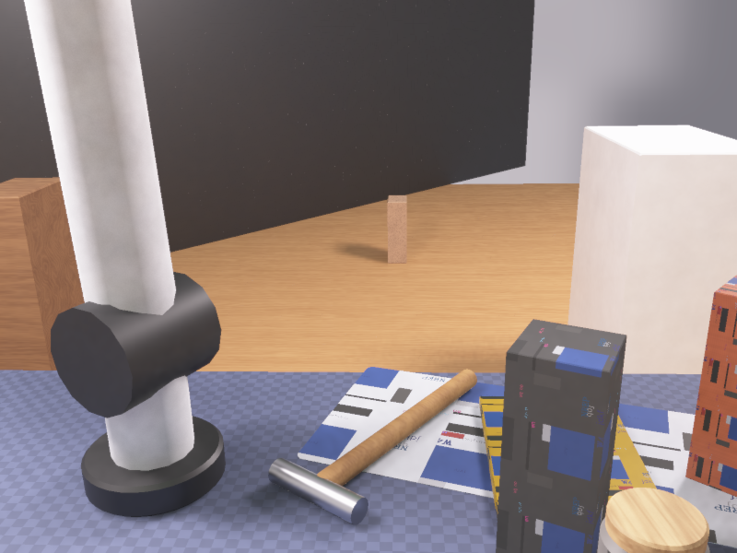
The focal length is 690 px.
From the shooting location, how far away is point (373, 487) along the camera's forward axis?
2.339ft

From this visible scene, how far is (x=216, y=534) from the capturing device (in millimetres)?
649

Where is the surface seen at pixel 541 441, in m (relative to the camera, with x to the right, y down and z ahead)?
(0.131, 0.125, 0.524)

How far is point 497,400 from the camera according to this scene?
0.854m

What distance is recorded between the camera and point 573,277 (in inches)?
89.94

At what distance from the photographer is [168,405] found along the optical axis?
2.228ft

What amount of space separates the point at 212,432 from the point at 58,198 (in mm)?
1149

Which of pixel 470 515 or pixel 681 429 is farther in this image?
pixel 681 429

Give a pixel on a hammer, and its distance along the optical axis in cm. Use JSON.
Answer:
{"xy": [364, 455], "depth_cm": 72.8}

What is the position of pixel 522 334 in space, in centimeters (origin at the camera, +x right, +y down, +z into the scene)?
(12.2, 4.5, 54.5)

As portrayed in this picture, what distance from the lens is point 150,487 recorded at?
0.664 meters

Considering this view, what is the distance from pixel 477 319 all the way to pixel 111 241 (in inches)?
87.43

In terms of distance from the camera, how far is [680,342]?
1.798 m

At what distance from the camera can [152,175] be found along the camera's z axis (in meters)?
0.631

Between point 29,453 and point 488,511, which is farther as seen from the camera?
point 29,453

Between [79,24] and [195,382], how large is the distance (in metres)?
0.514

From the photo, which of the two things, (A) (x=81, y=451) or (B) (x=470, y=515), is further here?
(A) (x=81, y=451)

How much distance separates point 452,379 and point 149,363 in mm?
399
